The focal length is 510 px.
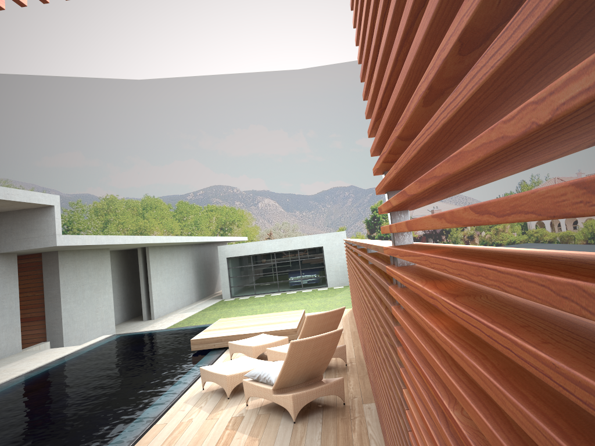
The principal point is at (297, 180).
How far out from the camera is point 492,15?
640 millimetres

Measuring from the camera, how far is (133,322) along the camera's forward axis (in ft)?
69.0

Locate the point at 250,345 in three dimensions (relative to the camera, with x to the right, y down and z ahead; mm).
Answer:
(-747, 2608, 8097)

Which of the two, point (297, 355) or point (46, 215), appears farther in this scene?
point (46, 215)

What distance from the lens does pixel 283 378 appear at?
5414 millimetres

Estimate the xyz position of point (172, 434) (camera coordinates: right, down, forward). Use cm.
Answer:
(-129, 262, 529)

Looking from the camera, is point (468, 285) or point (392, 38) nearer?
point (468, 285)

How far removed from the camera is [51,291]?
46.7ft

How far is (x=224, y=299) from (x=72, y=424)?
69.1 feet

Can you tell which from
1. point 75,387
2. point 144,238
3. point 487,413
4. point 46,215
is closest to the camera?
point 487,413

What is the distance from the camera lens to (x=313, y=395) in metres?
5.34

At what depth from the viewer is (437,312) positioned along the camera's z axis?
1.39 metres

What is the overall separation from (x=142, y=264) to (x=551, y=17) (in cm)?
2220

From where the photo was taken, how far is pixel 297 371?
17.9 ft

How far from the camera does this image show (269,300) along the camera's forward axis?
23.4 m

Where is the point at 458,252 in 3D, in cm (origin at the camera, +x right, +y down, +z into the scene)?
(34, 15, 107)

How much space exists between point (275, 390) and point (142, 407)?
6.63 feet

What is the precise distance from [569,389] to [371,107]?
168 cm

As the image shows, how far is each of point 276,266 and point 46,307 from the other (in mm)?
14021

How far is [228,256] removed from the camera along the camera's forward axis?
27020 mm

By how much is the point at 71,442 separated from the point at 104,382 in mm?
2624

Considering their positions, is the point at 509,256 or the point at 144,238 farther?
the point at 144,238

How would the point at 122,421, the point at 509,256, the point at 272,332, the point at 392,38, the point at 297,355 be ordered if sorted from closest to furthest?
1. the point at 509,256
2. the point at 392,38
3. the point at 297,355
4. the point at 122,421
5. the point at 272,332
